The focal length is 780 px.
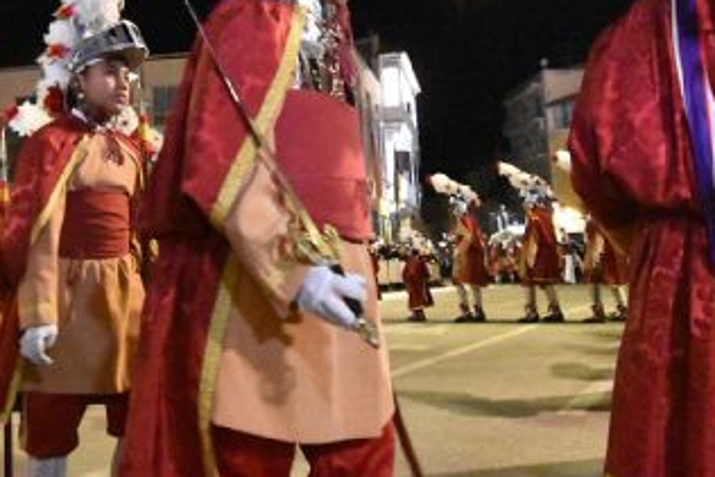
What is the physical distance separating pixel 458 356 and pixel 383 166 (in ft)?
25.5

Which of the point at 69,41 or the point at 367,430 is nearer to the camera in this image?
the point at 367,430

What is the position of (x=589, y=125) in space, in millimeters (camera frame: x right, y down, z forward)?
(723, -370, 2599)

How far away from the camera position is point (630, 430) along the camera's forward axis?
2422 millimetres

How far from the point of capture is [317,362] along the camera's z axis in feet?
6.99

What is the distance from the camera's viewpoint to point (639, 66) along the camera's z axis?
8.34ft

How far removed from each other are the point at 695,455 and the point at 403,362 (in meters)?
7.77

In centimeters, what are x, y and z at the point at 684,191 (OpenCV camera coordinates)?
(91, -15, 239)

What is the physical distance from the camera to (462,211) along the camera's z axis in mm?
16581

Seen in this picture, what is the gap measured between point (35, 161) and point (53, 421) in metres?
1.08

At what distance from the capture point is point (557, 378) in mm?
8278

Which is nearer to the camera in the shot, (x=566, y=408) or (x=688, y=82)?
(x=688, y=82)

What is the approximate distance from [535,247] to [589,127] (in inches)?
536

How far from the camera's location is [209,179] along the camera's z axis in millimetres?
1981

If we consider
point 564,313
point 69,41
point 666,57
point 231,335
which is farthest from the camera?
point 564,313

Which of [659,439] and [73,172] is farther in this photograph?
[73,172]

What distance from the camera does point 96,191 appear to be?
11.1 feet

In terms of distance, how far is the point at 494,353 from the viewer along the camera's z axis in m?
10.6

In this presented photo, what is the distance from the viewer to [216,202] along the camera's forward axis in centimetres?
196

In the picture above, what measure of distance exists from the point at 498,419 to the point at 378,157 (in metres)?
3.94

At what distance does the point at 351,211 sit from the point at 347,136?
0.75ft

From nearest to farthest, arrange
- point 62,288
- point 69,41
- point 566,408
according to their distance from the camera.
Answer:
point 62,288 < point 69,41 < point 566,408

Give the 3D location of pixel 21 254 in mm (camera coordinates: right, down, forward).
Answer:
(-1374, 71, 3031)
